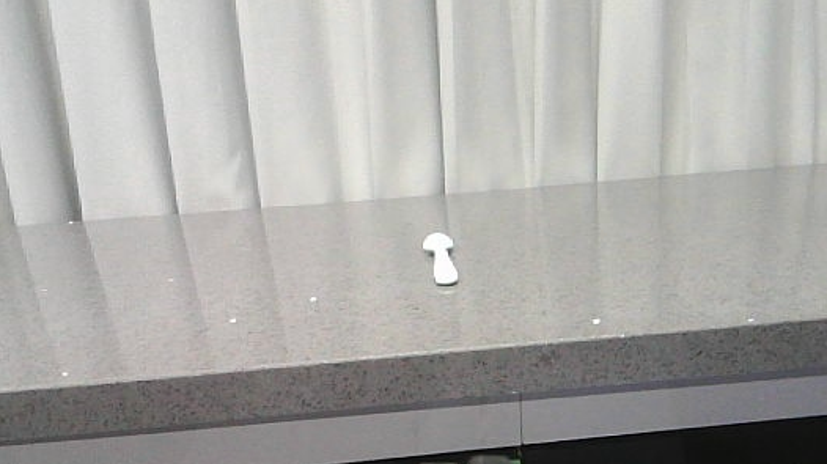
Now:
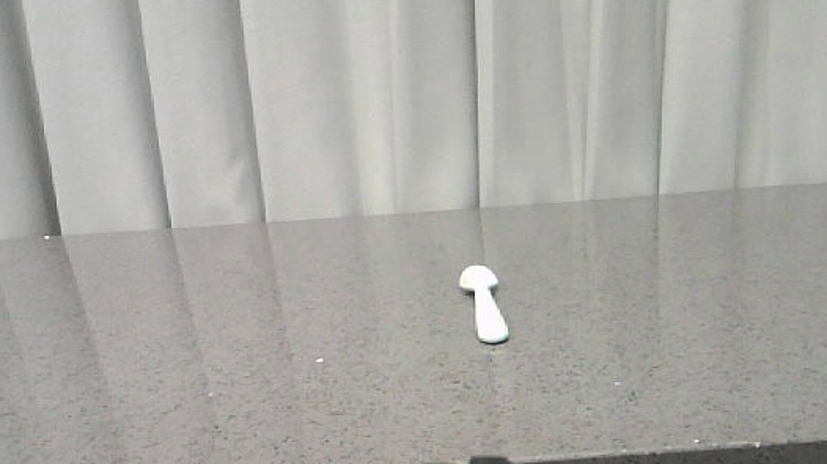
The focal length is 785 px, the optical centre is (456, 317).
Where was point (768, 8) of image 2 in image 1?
[684, 24]
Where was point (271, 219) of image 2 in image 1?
[265, 205]
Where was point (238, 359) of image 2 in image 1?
[249, 300]
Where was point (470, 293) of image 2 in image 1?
[431, 253]
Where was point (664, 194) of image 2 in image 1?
[600, 181]
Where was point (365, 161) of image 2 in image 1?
[346, 155]
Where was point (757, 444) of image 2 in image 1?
[622, 336]
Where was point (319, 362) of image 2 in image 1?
[313, 300]
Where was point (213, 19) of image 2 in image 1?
[214, 35]
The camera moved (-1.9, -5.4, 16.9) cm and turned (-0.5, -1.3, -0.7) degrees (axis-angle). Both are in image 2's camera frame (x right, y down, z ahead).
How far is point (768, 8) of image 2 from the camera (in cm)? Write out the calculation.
Same point in image 1: (684, 24)
Lens distortion: small
With the camera's turn undone = (684, 24) rotated by (0.5, 1.3, 0.7) degrees = (708, 17)
Disparity in x = 708 - 768 = -60 px
Pixels from centre = 708 - 456 = 252 px
Depth = (focal length * move right - pixels from centre * move ahead) / disparity = (785 * (-1.9) - 252 * 16.9) / (-60) = (-1491.5 - 4258.8) / (-60) = -5750.3 / (-60) = 95.8 cm
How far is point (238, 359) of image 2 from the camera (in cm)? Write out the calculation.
Same point in image 1: (249, 300)
Lens distortion: small
With the camera's turn undone = (249, 300) rotated by (0.5, 1.3, 0.7) degrees = (268, 291)
Disparity in y = 291 - 359 = -68 px
Pixels from centre = 291 - 317 = -26 px
Depth = (focal length * move down - pixels from centre * move ahead) / disparity = (785 * (-5.4) - (-26) * 16.9) / (-68) = (-4239 - (-439.4)) / (-68) = -3799.6 / (-68) = 55.9 cm
